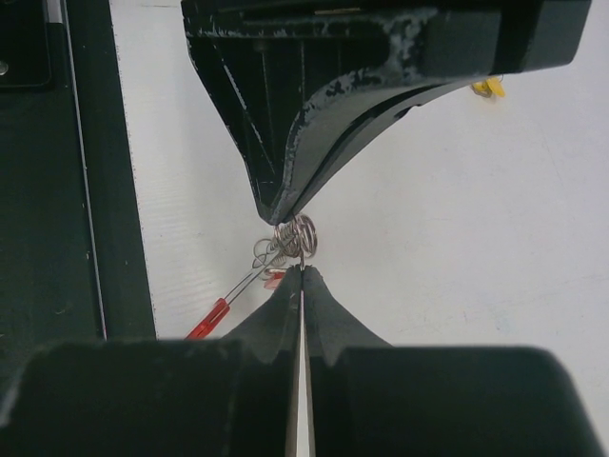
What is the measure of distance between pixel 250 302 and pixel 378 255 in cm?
12.2

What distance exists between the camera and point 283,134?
118 millimetres

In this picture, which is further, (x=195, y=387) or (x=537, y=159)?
(x=537, y=159)

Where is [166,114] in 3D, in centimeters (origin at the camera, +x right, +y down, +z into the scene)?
(-12.1, -10.3, 32.2)

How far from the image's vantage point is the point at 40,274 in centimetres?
26.5

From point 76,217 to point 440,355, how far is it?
31.1cm

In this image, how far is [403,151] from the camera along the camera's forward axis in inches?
14.68

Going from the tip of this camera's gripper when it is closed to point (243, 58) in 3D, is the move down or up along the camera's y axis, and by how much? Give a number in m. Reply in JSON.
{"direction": "up", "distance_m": 0.069}

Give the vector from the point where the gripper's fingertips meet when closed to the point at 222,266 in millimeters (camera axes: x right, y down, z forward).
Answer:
(-66, 9, 153)

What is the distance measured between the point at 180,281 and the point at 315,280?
0.192 metres

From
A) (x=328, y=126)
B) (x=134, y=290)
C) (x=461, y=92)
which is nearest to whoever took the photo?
(x=328, y=126)

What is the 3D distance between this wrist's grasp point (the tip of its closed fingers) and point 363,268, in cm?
19.1

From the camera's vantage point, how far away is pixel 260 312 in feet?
0.319

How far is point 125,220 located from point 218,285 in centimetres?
9.0

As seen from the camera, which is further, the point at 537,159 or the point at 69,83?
the point at 537,159

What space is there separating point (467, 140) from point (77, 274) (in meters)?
0.388

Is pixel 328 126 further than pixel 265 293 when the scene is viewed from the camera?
No

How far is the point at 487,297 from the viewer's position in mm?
357

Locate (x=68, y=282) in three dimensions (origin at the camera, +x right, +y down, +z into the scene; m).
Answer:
(-0.173, 0.036, 0.269)

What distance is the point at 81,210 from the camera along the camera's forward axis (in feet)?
0.929

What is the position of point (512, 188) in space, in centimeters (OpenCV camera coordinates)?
(22.3, -4.8, 39.7)

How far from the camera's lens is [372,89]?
0.215 ft

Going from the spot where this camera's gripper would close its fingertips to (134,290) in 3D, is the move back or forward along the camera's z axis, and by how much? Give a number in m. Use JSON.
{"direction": "forward", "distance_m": 0.134}

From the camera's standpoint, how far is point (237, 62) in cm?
11.0

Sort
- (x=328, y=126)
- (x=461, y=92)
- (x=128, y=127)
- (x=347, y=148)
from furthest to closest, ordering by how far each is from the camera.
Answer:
(x=461, y=92)
(x=128, y=127)
(x=347, y=148)
(x=328, y=126)

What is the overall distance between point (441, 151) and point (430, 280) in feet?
0.447

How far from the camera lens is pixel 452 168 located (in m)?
0.383
